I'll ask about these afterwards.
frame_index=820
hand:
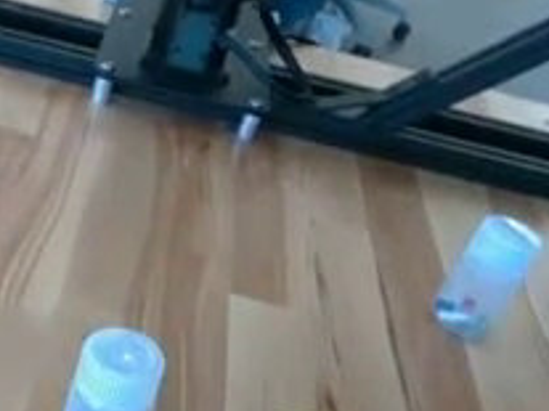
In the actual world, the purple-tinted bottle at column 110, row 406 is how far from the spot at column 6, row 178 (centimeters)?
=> 23.1 cm
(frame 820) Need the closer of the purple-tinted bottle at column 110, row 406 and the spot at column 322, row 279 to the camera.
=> the purple-tinted bottle at column 110, row 406
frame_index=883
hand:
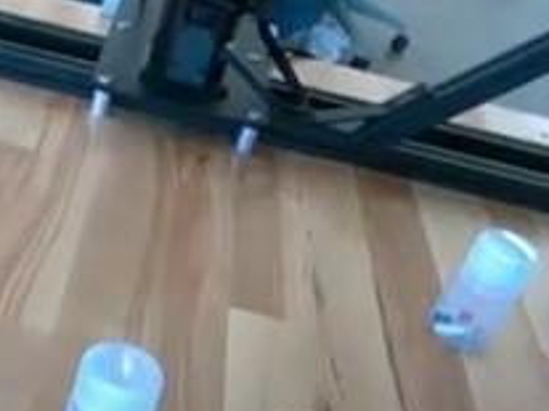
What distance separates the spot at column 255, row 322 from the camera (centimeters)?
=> 46.9 cm
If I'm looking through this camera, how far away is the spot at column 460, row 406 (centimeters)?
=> 46.7 cm
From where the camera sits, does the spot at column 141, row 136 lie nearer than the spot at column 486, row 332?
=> no
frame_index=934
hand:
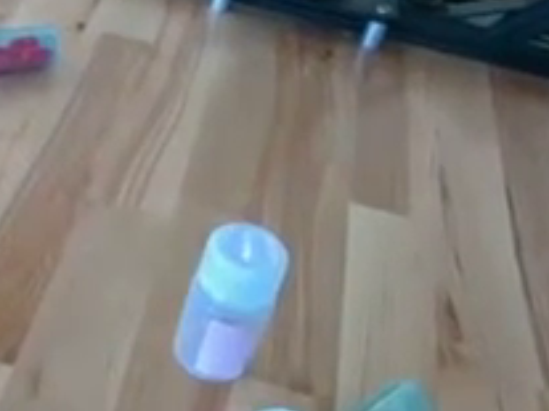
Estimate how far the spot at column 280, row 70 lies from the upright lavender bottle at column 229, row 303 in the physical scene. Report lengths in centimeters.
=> 27.7 cm
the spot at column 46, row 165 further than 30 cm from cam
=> yes
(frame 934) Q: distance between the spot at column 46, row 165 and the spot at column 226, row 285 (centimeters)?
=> 15.8 cm
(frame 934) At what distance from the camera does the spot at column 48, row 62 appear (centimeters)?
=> 51.2 cm
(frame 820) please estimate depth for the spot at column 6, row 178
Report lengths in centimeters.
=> 49.7 cm
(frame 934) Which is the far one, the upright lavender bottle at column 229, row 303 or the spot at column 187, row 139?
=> the spot at column 187, row 139
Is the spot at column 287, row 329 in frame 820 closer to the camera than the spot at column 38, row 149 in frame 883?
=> yes
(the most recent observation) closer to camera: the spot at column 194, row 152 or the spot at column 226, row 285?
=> the spot at column 226, row 285
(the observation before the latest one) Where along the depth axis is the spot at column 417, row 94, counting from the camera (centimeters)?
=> 64.8 cm
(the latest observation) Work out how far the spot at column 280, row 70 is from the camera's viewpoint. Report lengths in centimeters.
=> 57.9 cm
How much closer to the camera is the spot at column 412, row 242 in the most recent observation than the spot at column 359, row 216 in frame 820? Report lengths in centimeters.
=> 11.3 cm
